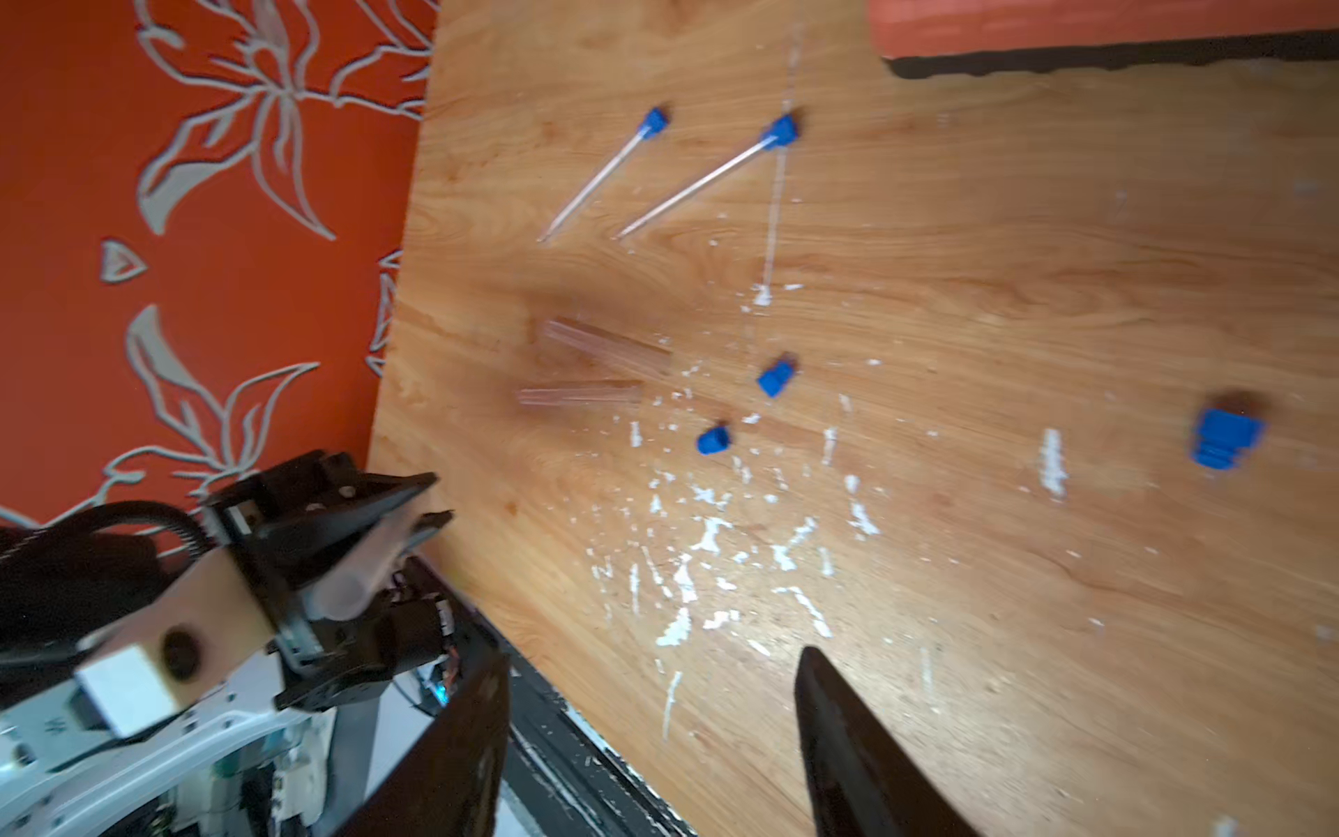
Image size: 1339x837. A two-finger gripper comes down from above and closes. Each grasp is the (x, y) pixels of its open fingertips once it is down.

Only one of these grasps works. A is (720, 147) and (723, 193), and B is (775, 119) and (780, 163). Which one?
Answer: B

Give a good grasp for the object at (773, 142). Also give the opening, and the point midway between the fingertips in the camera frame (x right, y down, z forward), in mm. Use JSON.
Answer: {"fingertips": [[771, 119], [777, 167]], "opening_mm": 33, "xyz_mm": [79, -164, 311]}

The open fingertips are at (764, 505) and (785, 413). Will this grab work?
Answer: No

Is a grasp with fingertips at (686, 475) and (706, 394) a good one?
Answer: No

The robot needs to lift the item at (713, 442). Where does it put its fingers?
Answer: [[711, 414], [720, 468]]

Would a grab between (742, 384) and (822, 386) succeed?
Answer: Yes

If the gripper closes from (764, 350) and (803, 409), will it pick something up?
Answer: Yes

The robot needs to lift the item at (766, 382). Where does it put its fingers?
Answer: [[767, 357], [797, 404]]

